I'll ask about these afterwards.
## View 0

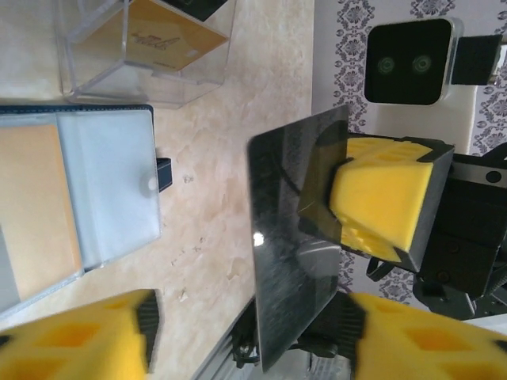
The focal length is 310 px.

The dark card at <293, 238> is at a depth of 100 millimeters.
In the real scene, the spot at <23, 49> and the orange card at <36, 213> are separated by 83 millimeters, point to point.
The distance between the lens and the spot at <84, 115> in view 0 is 178 millimeters.
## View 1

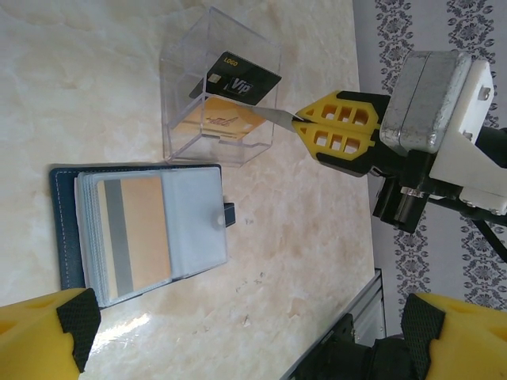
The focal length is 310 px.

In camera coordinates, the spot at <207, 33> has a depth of 325 millimeters.
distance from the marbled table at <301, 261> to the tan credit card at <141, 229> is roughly 279 millimeters
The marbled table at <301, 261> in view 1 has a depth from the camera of 459 millimeters.
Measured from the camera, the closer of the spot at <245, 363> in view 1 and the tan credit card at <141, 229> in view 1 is the tan credit card at <141, 229> in view 1.
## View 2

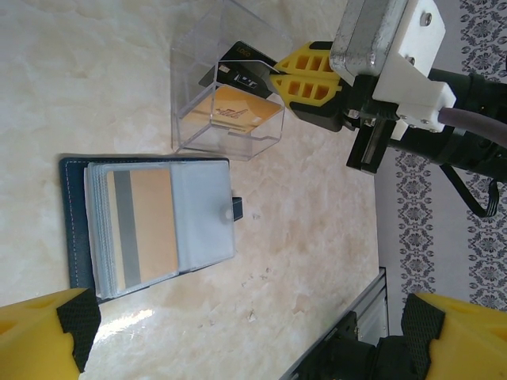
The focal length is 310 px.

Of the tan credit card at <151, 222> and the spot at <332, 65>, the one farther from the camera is the tan credit card at <151, 222>.
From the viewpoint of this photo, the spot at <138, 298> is 247 millimeters away.
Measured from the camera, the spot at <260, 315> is 368 millimeters away.
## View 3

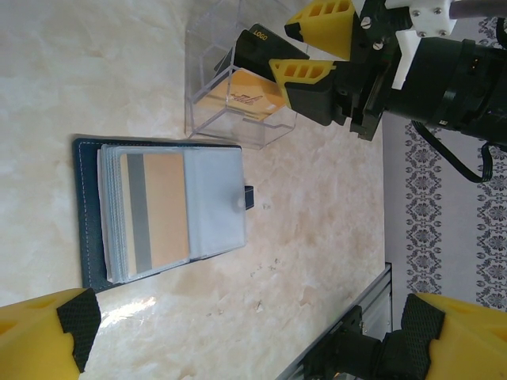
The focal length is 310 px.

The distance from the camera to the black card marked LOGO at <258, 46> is 255 millimeters.
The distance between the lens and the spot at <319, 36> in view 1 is 540 millimeters.
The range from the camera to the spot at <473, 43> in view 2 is 594 millimeters.
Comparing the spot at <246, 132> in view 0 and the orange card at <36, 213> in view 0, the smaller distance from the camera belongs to the orange card at <36, 213> in view 0.
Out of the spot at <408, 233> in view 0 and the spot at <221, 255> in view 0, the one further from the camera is the spot at <221, 255> in view 0.
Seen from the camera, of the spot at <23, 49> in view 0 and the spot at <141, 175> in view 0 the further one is the spot at <141, 175> in view 0.
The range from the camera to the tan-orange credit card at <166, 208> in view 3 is 240 millimeters.
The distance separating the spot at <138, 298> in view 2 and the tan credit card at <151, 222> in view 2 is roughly 62 millimeters.
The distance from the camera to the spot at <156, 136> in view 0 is 249 millimeters.
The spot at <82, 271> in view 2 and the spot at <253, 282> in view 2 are 199 millimeters apart.
